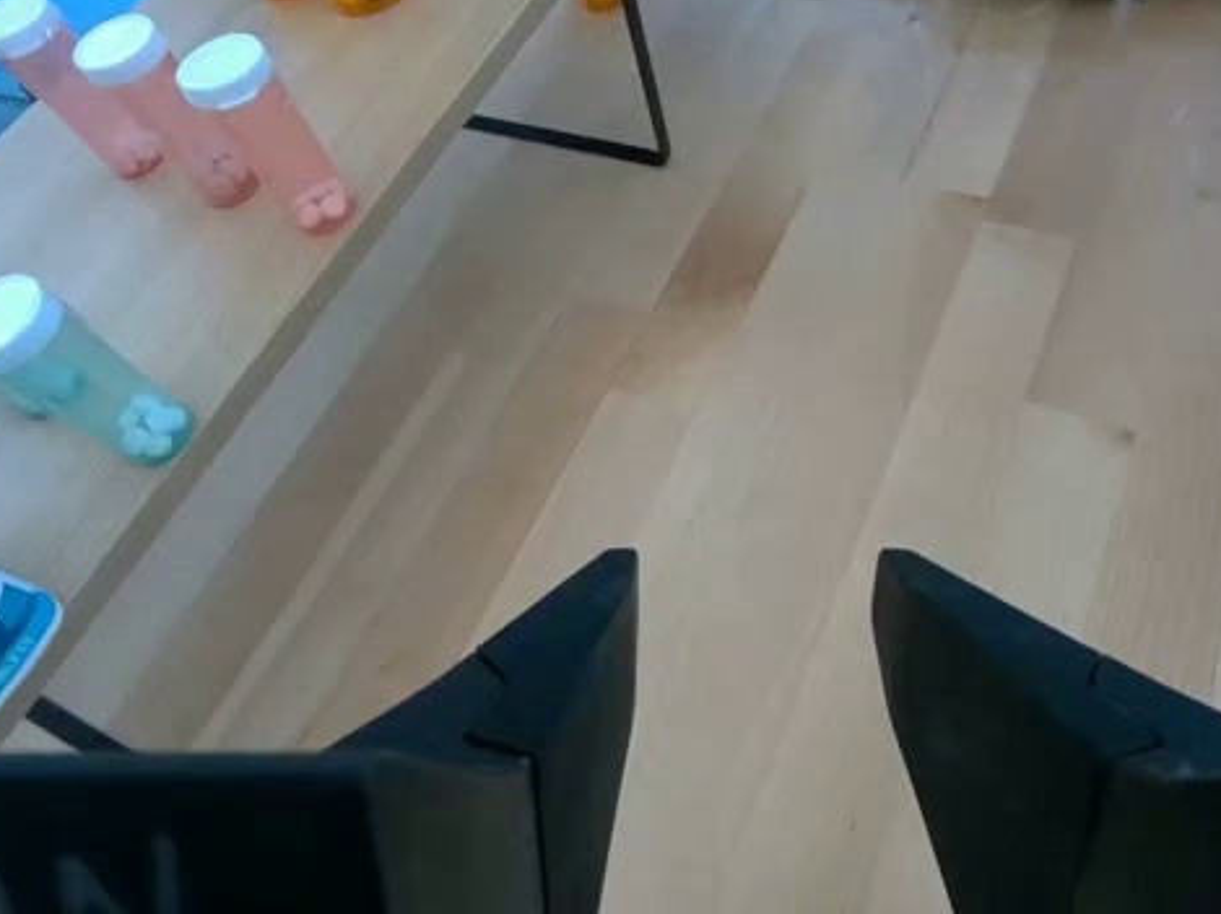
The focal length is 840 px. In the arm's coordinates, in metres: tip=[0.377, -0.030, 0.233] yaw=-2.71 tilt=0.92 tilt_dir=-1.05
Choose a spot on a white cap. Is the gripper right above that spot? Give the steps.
White cap: pixel (9, 315)
Spot straight below the gripper: (783, 847)
Gap right in the picture ~ -0.183 m
Gap up in the picture ~ 0.099 m
Picture right, in the arm's axes = (cos(yaw), sin(yaw)) = (cos(-2.71), sin(-2.71)) = (-0.908, -0.418)
Picture up, in the arm's axes = (-sin(yaw), cos(yaw)) = (0.418, -0.908)
Move = gap right * picture right + gap up * picture up = -0.183 * (-0.908, -0.418) + 0.099 * (0.418, -0.908) = (0.208, -0.013) m
Target = tip + move = (0.377, -0.030) + (0.208, -0.013) = (0.585, -0.043) m
Length of the move = sqrt(0.208**2 + (-0.013)**2) = 0.208 m
Lined up (within 0.02 m)? 0.208 >= 0.02, so no
